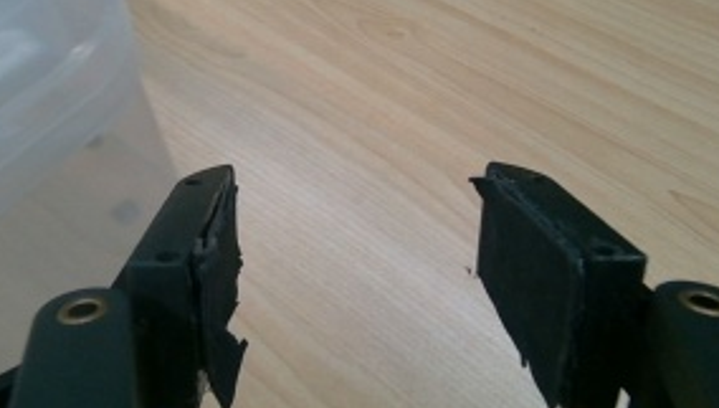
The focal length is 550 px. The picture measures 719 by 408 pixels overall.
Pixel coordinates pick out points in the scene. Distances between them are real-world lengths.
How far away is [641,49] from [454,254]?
0.547 ft

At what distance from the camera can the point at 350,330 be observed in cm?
22.1

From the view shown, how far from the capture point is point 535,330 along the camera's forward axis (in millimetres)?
85

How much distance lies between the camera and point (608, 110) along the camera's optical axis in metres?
0.282

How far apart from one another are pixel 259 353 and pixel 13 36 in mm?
140

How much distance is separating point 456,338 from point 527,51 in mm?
164

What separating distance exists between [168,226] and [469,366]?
165mm

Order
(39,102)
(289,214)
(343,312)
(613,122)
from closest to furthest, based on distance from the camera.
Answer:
1. (39,102)
2. (343,312)
3. (289,214)
4. (613,122)

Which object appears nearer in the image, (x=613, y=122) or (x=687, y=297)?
(x=687, y=297)

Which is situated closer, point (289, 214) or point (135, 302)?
point (135, 302)

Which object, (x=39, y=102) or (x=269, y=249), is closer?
(x=39, y=102)

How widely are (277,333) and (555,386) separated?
15.3 cm

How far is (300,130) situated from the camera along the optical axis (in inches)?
10.54

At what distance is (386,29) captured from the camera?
0.304 meters

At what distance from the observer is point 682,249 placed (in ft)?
0.805

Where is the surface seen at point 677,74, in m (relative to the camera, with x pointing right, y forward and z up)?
(0.165, 0.296, 0.068)

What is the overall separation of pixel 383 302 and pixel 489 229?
0.131 metres

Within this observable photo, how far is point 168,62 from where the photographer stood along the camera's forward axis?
0.287m

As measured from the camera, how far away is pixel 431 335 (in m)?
0.222

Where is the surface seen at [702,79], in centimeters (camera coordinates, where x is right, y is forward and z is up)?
(17.7, 29.4, 6.5)

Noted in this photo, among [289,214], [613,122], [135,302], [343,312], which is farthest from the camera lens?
[613,122]

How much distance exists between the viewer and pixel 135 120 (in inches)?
10.53

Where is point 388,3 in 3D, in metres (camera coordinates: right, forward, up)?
(0.017, 0.315, 0.116)
